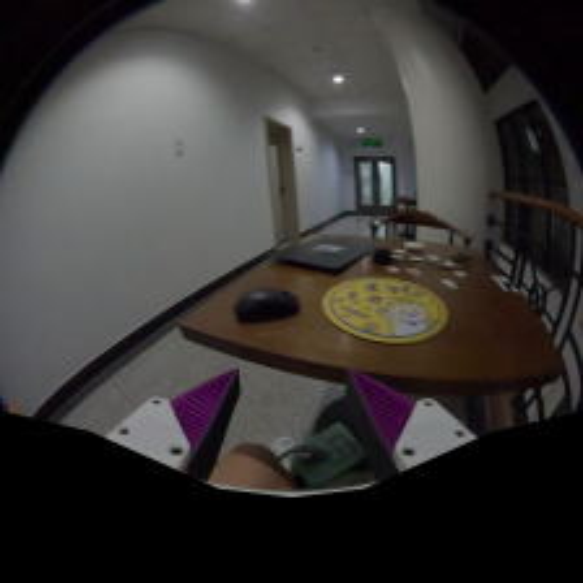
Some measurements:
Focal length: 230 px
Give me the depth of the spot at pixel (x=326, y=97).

Approx. 366 centimetres

